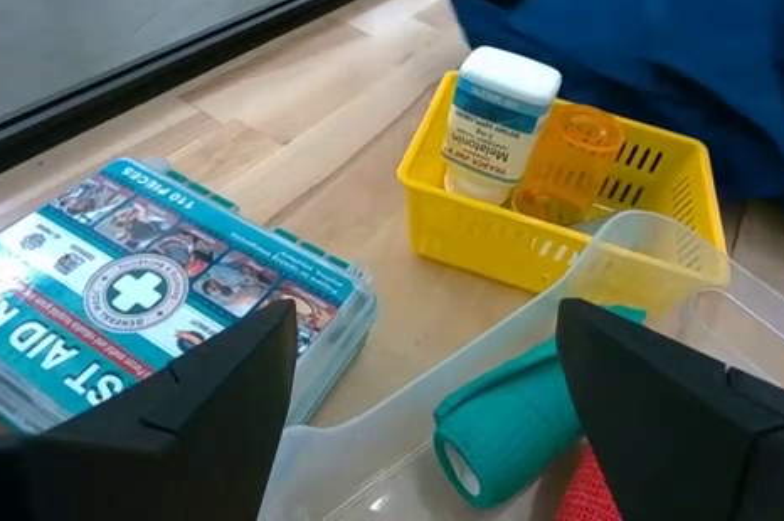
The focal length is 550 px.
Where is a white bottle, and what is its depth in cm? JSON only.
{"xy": [508, 84], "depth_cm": 26.3}
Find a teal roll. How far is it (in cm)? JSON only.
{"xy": [505, 419], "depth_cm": 20.0}
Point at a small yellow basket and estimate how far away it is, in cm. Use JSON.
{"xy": [475, 236], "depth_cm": 26.2}
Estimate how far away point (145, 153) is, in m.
0.32
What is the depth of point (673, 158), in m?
0.30
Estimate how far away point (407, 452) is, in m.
0.22
